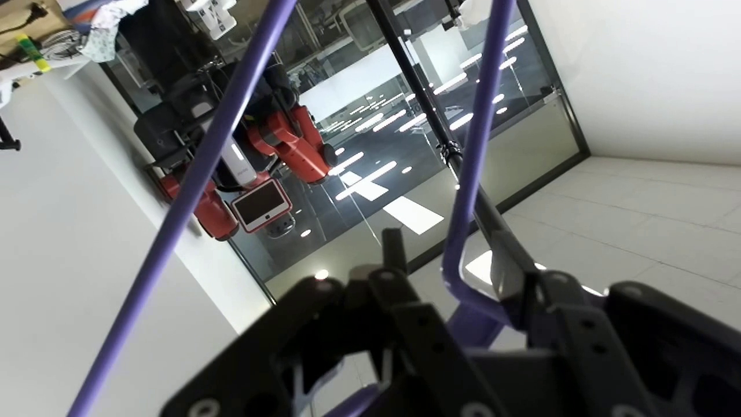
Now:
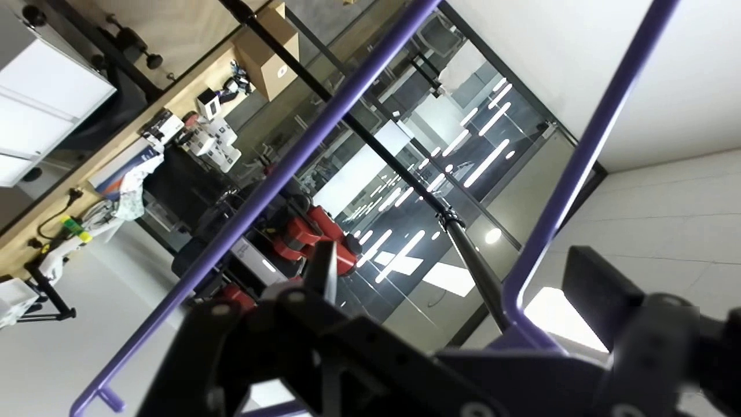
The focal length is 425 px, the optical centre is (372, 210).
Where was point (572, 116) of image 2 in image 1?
[580, 87]
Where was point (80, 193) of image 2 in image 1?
[43, 12]
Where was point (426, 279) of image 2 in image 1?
[386, 209]
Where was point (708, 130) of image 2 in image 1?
[701, 139]
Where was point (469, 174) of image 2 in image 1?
[455, 118]
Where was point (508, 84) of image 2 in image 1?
[522, 37]
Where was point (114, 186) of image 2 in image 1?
[86, 17]
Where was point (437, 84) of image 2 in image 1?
[456, 13]
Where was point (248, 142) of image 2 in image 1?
[242, 15]
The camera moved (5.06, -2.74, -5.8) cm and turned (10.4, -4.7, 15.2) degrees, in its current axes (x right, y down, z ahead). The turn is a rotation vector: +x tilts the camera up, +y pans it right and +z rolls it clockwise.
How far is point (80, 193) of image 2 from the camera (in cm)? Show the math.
In image 1: (43, 12)
Lens distortion: small
Corrected for the turn = (43, 12) rotated by (-10.4, 4.7, -15.2) degrees = (82, 184)
Disparity in y = 184 - 193 = -9 px, too small to triangulate
Estimated depth: about 141.6 cm
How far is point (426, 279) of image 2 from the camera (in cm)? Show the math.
In image 1: (386, 209)
Lens distortion: small
Corrected for the turn = (386, 209) rotated by (-10.4, 4.7, -15.2) degrees = (431, 278)
Disparity in x = 431 - 426 = 5 px, too small to triangulate
Estimated depth: about 413.0 cm
